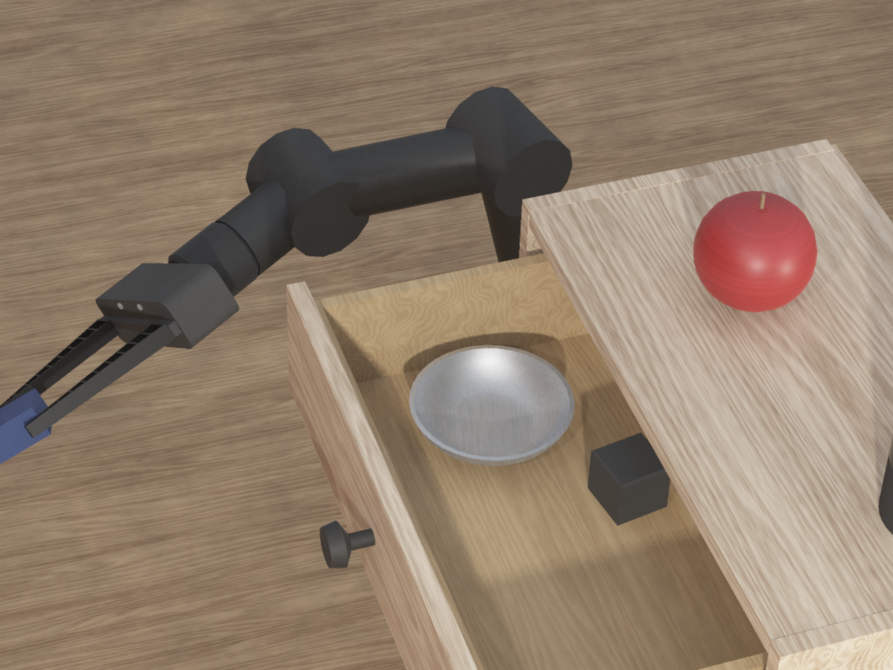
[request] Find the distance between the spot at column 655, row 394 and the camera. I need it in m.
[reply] 1.37
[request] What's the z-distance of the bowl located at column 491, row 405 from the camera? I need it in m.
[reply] 1.50
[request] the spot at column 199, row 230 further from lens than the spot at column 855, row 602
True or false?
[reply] true
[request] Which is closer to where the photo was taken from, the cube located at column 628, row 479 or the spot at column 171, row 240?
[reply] cube located at column 628, row 479
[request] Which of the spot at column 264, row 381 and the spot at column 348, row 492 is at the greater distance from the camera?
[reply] spot at column 264, row 381
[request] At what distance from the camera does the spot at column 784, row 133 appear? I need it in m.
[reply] 2.42
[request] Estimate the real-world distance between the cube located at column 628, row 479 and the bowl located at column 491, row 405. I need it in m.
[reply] 0.13
